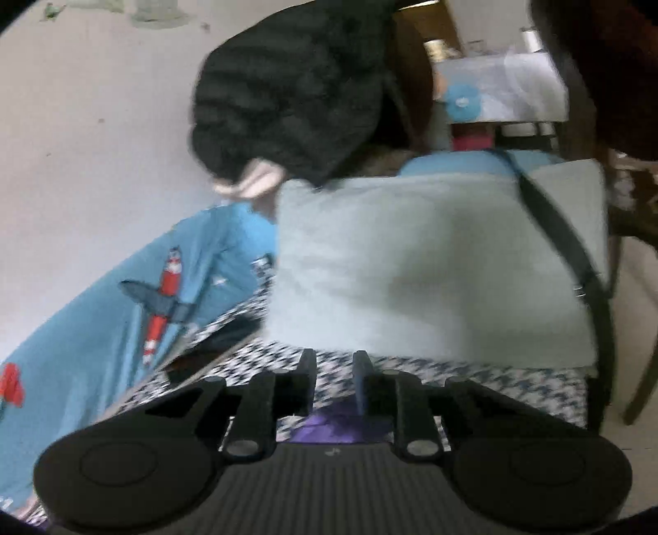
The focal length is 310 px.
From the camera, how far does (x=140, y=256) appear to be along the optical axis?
17.49 inches

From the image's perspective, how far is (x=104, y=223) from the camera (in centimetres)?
43.6

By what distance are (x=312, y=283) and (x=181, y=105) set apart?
51.6cm

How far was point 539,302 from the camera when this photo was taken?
0.800ft

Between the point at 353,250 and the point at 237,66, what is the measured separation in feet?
1.05

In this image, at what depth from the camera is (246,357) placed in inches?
15.14

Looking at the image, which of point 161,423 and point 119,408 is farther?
point 119,408

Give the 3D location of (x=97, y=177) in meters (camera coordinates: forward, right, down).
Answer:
(0.413, -0.432, -0.197)

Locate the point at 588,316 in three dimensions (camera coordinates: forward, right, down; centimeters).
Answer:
(22.1, 25.1, 3.1)

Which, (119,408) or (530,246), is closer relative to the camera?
(530,246)

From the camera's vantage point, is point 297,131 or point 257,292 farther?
point 257,292

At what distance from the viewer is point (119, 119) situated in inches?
16.65

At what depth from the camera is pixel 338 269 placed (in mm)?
339

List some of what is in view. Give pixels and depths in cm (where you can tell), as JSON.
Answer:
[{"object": "pale green cushion", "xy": [432, 264], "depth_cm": 29.3}, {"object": "purple cloth", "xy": [333, 424]}, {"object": "black jacket", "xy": [296, 82], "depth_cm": 35.0}]

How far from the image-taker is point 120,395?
36.6 centimetres

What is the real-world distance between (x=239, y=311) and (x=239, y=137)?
0.28m

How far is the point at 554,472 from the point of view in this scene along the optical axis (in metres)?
0.04

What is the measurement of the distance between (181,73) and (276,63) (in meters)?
0.34
